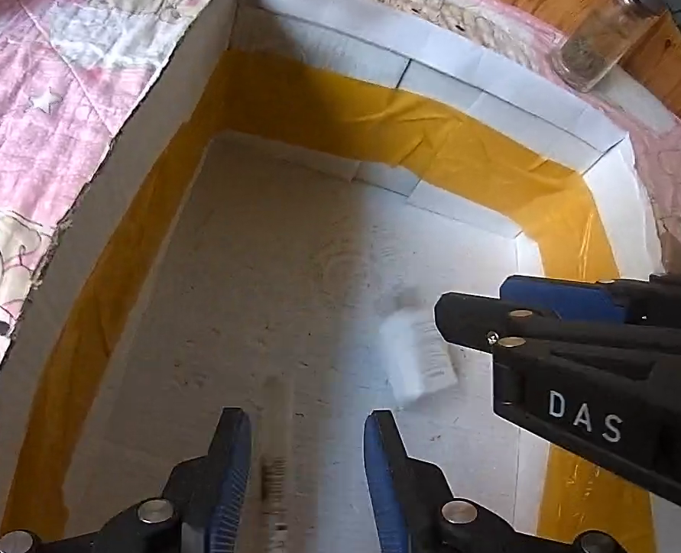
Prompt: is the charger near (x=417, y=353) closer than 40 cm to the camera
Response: yes

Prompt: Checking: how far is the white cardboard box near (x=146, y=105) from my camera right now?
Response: 12.8 cm

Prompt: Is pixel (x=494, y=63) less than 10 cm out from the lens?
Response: no

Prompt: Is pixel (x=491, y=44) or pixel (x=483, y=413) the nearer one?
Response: pixel (x=483, y=413)

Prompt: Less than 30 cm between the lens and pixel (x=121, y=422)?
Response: yes

